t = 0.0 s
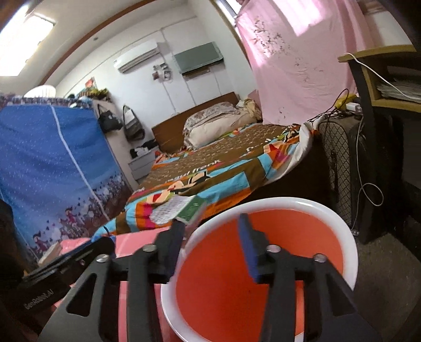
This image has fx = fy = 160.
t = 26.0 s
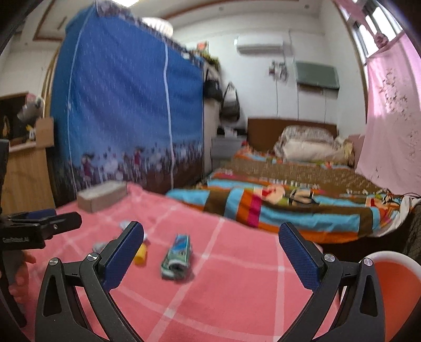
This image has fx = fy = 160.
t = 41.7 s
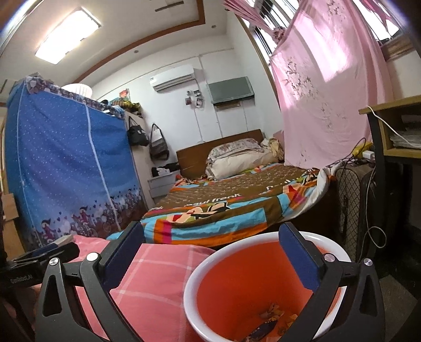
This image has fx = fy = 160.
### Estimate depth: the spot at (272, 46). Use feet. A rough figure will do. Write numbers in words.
Four feet

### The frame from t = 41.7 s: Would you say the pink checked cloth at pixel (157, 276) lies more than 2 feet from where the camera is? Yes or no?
No

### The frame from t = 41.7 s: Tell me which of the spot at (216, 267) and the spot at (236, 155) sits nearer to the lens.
The spot at (216, 267)

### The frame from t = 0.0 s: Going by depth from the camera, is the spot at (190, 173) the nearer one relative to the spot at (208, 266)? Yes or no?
No

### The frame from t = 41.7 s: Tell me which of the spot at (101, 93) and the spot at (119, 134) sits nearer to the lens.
The spot at (119, 134)

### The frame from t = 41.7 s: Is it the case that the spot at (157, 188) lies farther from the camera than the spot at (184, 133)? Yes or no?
No

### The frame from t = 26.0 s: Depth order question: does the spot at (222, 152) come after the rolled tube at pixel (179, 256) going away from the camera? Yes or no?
Yes

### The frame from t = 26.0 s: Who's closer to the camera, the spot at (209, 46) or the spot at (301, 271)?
The spot at (301, 271)

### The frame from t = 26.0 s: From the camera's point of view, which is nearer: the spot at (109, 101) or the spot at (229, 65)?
The spot at (109, 101)

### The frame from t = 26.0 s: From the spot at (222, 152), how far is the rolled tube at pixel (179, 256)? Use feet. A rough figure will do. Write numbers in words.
Seven feet

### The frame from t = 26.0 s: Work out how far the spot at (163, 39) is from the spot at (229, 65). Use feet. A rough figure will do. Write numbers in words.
Five feet

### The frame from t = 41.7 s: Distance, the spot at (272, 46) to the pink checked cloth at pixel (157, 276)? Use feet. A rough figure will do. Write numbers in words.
Seven feet

